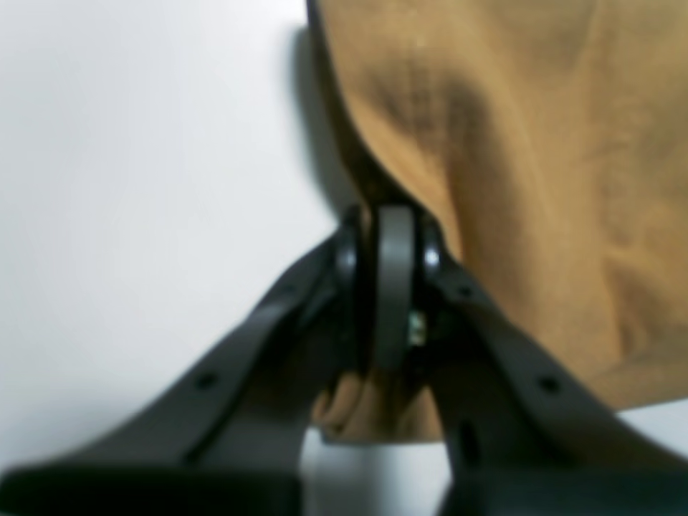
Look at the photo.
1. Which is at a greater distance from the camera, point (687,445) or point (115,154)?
point (687,445)
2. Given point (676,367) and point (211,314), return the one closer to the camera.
point (211,314)
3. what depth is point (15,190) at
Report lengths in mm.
101 mm
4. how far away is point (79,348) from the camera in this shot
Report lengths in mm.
113 mm
